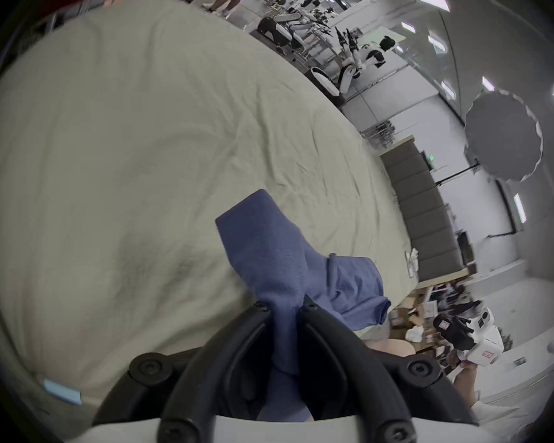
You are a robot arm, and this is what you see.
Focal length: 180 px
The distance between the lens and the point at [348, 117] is 2957 millimetres.
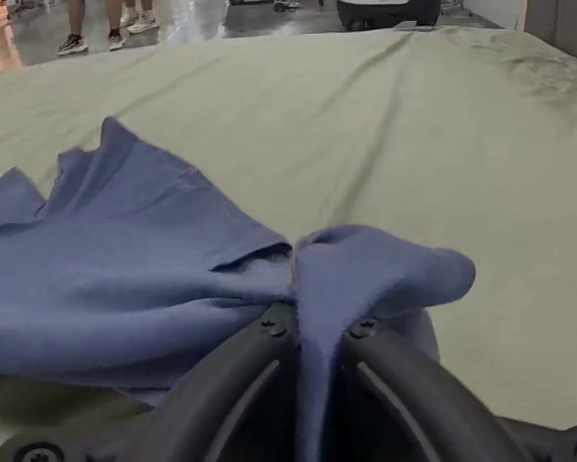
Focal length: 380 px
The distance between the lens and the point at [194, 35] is 2645 millimetres.
